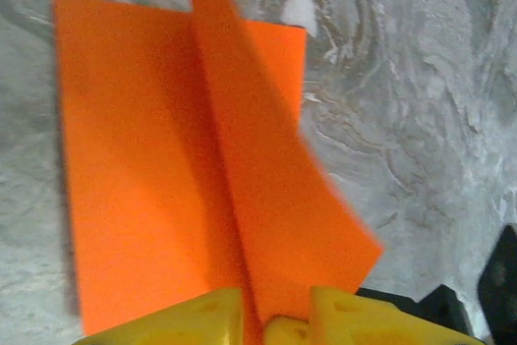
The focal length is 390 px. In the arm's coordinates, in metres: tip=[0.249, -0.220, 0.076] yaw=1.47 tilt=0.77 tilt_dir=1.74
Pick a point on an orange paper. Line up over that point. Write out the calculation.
Orange paper: pixel (146, 153)
Where the gripper would land: (157, 230)
Error right in the image: about -0.002 m
Error up in the image: about 0.029 m
Image right, in the arm's axes = (cos(yaw), sin(yaw)) = (cos(1.47), sin(1.47)) = (0.101, 0.995)
Image up, in the arm's axes = (-sin(yaw), cos(yaw)) = (-0.995, 0.101)
Move = error right * image right + error up * image up = -0.002 * (0.101, 0.995) + 0.029 * (-0.995, 0.101) = (-0.029, 0.001) m
New position = tip + move = (0.249, -0.220) + (-0.029, 0.001) = (0.220, -0.219) m
Distance to move = sqrt((-0.029)^2 + 0.001^2) = 0.029 m
Lined up already (within 0.02 m)? 0.029 >= 0.02, so no
